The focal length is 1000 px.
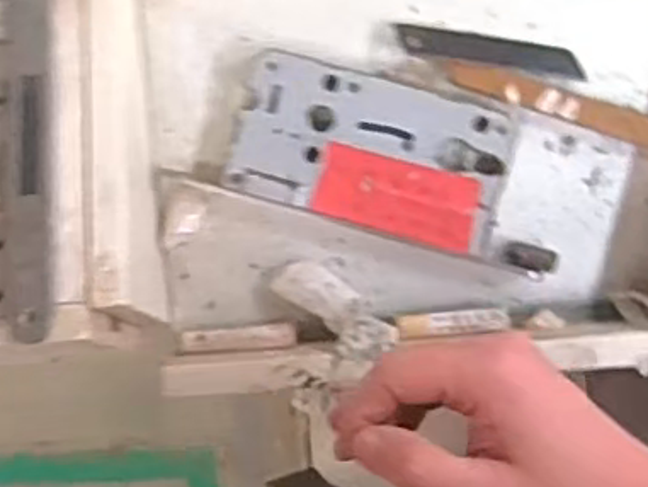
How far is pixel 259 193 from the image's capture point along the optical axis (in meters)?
0.527

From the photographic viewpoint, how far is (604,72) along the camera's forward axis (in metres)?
0.520

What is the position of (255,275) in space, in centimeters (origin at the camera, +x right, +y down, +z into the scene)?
(-3.7, 1.7, 55.2)

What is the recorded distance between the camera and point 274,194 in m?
0.527

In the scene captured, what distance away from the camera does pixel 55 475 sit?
1.769 metres

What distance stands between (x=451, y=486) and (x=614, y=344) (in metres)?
0.183

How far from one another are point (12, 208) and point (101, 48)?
0.091m

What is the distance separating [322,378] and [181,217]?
4.58 inches

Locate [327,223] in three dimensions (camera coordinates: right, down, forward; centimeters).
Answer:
(0.2, -1.1, 54.5)

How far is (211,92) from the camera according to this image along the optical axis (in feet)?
1.767

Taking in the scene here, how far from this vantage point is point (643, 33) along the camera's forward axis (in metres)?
0.520

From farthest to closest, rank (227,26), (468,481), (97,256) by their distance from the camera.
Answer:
(227,26), (97,256), (468,481)

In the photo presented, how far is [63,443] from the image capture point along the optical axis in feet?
5.830

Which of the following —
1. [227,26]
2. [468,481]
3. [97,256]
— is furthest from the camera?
[227,26]

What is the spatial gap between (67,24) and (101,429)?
1.387 meters

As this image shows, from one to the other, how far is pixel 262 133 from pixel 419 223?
0.094m

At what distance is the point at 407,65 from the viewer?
1.732 feet

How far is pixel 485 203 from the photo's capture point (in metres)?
0.521

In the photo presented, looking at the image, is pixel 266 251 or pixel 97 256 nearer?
pixel 97 256

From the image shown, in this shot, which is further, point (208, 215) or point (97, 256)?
point (208, 215)

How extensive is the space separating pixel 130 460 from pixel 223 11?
139.5 centimetres

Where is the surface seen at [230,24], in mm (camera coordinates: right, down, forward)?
(-50, -117, 536)

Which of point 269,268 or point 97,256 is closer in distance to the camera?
point 97,256
